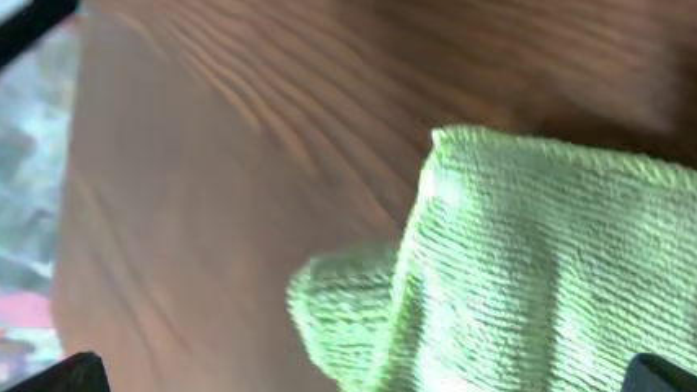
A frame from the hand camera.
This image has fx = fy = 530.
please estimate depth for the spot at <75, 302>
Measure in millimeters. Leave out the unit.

649

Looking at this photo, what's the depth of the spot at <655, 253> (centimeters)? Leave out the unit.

11.3

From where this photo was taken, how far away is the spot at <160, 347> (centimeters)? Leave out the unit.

43.6

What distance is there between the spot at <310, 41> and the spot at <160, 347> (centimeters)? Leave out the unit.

29.3

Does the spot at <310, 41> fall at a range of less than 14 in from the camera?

yep

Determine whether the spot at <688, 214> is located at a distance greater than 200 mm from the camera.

nope

